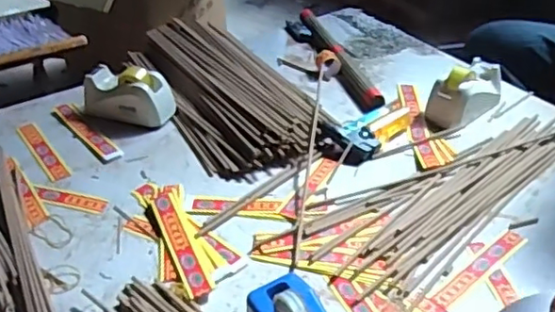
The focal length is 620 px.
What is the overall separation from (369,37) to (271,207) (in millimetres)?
454

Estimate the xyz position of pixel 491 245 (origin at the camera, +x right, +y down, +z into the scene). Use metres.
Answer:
(0.216, 0.090, 0.625)

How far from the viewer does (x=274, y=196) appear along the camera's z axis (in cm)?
68.6

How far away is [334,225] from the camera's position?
0.644 meters

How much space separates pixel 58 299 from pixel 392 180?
37.5 centimetres

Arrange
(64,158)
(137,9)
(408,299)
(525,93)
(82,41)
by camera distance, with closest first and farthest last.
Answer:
(408,299) → (64,158) → (525,93) → (82,41) → (137,9)

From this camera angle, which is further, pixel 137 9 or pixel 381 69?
pixel 137 9

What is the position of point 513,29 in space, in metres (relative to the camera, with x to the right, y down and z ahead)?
(0.371, -0.199, 0.974)

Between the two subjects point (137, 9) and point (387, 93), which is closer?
point (387, 93)

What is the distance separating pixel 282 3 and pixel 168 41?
1.355m

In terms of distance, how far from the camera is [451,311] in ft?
1.829

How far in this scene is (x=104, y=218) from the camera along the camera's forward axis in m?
0.662

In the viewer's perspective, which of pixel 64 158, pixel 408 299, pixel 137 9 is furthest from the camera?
pixel 137 9

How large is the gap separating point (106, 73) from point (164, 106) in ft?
0.313

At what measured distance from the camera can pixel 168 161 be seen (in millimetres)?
743

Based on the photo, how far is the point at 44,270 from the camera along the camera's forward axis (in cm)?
59.0

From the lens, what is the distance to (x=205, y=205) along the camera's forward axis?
67.2 cm

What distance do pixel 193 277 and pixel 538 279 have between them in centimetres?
32.6

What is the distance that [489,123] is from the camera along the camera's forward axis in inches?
31.53

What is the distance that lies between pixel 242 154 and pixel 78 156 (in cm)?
20.3

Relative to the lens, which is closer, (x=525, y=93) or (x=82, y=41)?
(x=525, y=93)

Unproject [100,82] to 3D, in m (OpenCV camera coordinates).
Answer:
(-0.234, -0.097, 0.819)

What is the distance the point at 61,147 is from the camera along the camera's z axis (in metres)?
0.765
